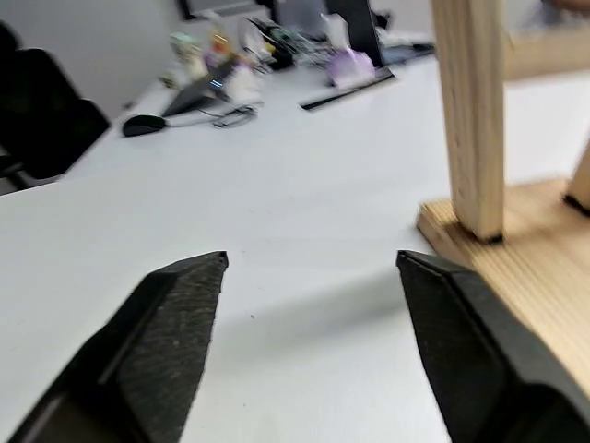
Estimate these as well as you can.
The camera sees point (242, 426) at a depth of 162 mm.
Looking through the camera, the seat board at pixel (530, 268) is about 197 mm away.
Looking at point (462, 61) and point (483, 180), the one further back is point (483, 180).
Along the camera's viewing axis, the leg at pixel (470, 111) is 176 mm out.
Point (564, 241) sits 211 mm from the camera.
